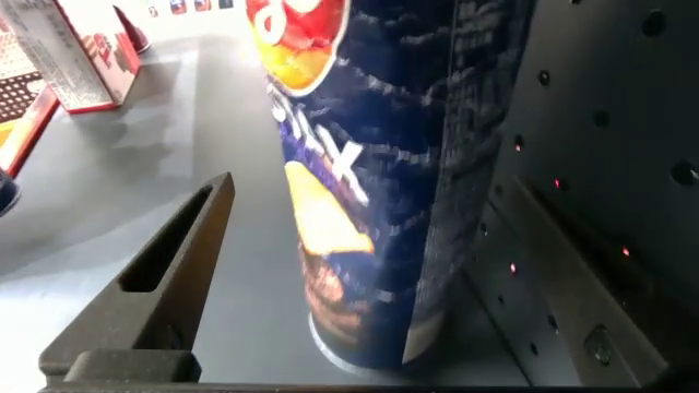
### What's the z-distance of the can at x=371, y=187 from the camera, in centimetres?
8.4 cm

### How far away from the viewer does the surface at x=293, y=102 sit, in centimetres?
7.9 cm

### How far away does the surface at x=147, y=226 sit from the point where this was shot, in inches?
10.0 in

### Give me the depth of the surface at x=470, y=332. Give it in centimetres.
17.8 cm

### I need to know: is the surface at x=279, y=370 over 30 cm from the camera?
no

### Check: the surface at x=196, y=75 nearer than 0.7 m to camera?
yes

